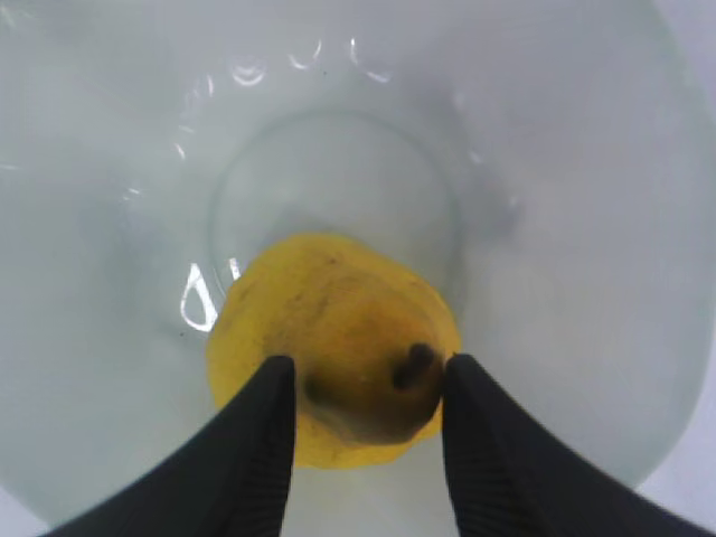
nearer item, the yellow pear at (336, 324) vs the surface at (317, 272):
the yellow pear at (336, 324)
nearer item, the wavy pale green plate at (537, 167) vs the surface at (351, 439):
the surface at (351, 439)
nearer item, the surface at (641, 158) vs the surface at (714, 493):
the surface at (641, 158)
